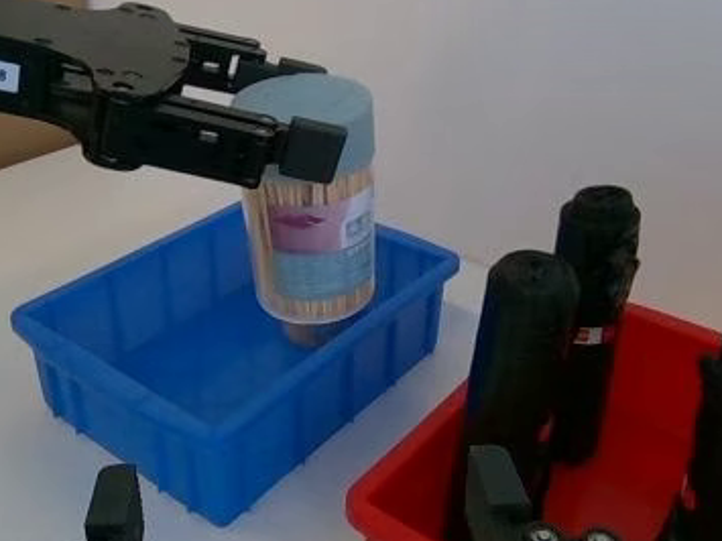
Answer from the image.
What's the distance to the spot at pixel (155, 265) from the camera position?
54.1 cm
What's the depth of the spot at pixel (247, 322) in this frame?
59.0 cm
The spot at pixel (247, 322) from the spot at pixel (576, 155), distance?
26.8 cm
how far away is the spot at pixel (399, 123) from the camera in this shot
67.4 cm
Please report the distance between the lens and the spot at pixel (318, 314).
30.1 cm
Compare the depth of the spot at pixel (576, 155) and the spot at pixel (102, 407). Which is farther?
the spot at pixel (576, 155)
